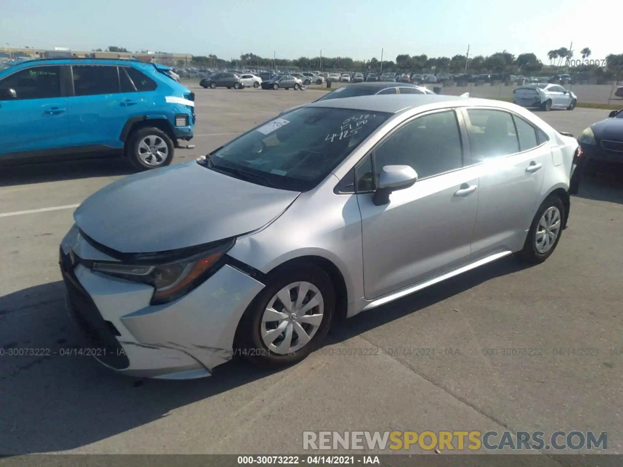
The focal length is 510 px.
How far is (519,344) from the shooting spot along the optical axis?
12.1 ft

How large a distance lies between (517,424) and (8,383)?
9.84ft

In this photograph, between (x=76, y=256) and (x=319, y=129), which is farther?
(x=319, y=129)

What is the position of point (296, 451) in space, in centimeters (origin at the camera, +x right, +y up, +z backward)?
(-8, -113, -264)

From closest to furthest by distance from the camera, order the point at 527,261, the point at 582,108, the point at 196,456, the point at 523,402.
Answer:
1. the point at 196,456
2. the point at 523,402
3. the point at 527,261
4. the point at 582,108

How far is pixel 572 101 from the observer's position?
94.1ft

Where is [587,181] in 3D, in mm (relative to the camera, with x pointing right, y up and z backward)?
(5079, 965, -9352)

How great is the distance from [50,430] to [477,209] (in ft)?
10.9

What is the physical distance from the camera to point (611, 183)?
916 centimetres

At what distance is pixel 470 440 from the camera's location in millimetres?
2750

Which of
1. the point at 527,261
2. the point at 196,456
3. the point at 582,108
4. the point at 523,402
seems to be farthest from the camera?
the point at 582,108

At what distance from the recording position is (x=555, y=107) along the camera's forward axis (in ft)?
92.2

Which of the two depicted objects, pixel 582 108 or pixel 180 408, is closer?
pixel 180 408

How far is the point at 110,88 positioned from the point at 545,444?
7770 millimetres

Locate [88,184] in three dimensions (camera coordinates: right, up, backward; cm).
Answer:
(-341, 75, -776)

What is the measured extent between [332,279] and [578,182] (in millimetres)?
3511

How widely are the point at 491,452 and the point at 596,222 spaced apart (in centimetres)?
504

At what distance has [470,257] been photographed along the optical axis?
13.9ft

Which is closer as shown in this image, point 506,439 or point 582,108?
point 506,439

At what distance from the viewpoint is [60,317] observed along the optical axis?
3.79 metres

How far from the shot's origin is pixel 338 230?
10.6 feet

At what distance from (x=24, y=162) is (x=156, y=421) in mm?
6214

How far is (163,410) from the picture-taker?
9.50 ft
